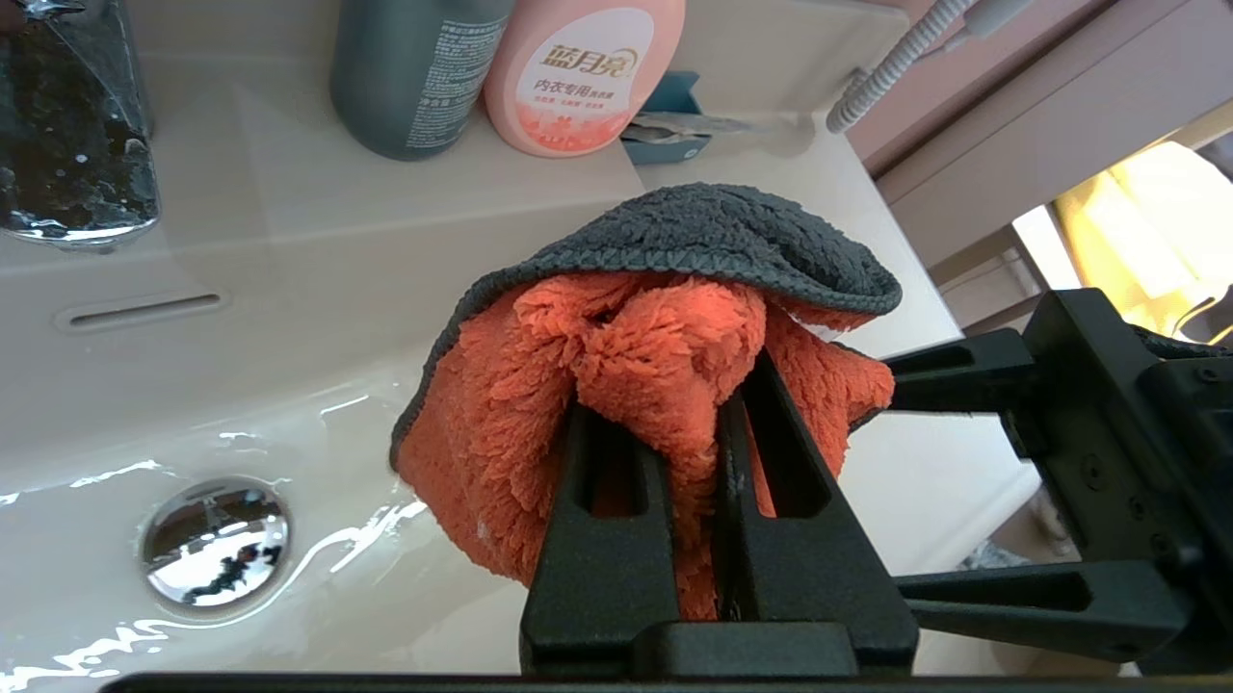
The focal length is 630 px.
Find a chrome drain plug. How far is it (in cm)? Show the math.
Location: (215, 541)
Edge pixels: (210, 483), (221, 606)
Size in pixels = √((221 - 210)² + (606 - 483)²) = 123 px
Physical size ≈ 7.2 cm
Depth = focal length · physical size / size in pixels = 630 · 7.2 / 123 = 36.9 cm
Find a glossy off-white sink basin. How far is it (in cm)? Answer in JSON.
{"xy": [290, 319], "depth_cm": 37.2}
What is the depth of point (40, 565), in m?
0.34
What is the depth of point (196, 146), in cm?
32.5
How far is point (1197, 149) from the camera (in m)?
0.81
